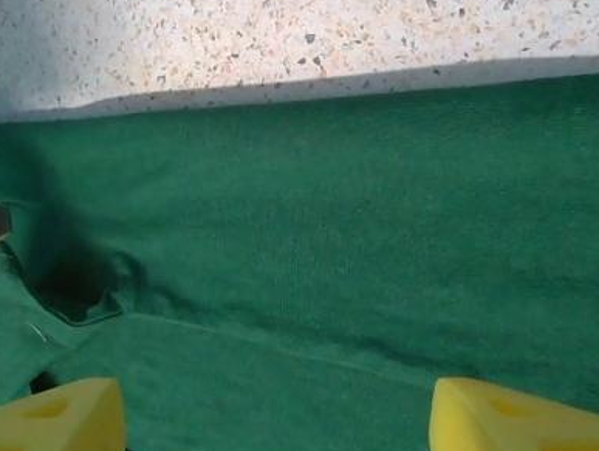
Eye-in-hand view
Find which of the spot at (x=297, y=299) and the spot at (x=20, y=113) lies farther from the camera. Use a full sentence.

Comparing the spot at (x=20, y=113) and the spot at (x=297, y=299), the more distant object is the spot at (x=20, y=113).

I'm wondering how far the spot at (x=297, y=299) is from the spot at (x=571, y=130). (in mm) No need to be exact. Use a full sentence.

The direct distance between the spot at (x=571, y=130) and the spot at (x=297, y=299) works out to 116 millimeters.

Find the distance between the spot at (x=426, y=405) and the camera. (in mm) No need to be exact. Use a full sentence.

By my estimate, the spot at (x=426, y=405) is 212 millimeters from the camera.

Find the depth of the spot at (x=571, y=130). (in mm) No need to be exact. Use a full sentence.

The spot at (x=571, y=130) is at a depth of 170 millimeters.

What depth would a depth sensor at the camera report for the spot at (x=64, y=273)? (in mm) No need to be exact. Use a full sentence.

The scene depth at the spot at (x=64, y=273) is 332 millimeters.

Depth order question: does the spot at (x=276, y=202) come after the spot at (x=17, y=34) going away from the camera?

no

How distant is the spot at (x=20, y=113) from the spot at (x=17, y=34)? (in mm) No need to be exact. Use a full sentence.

Between the spot at (x=17, y=34) and the spot at (x=20, y=113), the distance is 46 millimeters.

